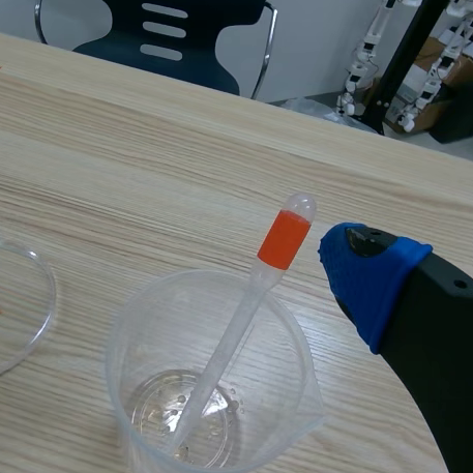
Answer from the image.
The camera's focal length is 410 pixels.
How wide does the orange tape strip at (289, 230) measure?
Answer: 0.013 metres
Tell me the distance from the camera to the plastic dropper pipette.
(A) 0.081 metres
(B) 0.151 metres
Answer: B
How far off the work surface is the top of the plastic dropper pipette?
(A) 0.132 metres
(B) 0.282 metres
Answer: A
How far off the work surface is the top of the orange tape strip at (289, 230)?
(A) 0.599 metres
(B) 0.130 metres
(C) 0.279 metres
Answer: B
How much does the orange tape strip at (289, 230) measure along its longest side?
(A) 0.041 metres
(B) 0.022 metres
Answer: B
